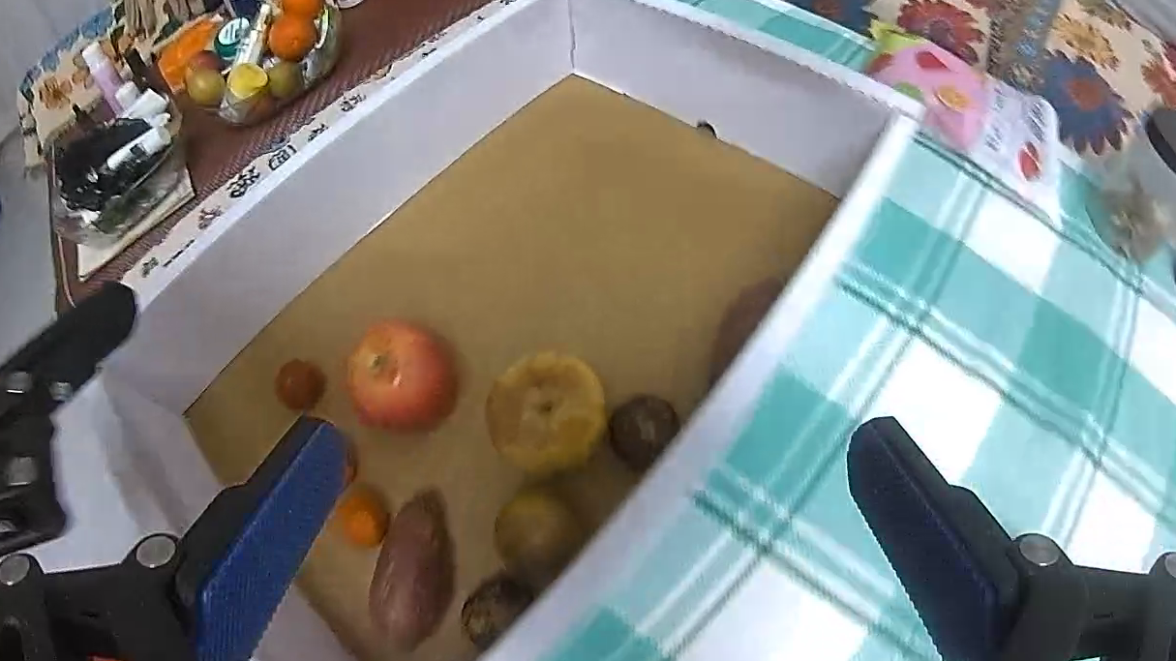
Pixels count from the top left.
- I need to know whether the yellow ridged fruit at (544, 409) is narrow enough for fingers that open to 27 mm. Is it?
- No.
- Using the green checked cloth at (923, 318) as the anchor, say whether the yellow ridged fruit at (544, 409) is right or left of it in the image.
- Left.
